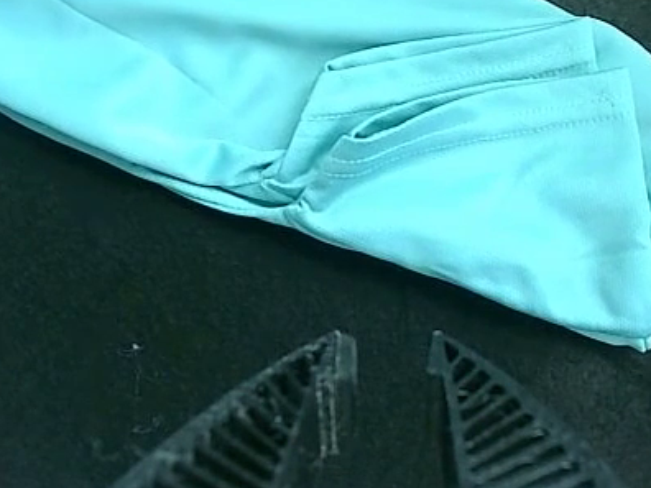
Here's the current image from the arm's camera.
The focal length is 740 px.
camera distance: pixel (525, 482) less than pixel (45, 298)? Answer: Yes.
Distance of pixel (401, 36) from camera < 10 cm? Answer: No.
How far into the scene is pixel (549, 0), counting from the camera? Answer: About 28.8 cm.
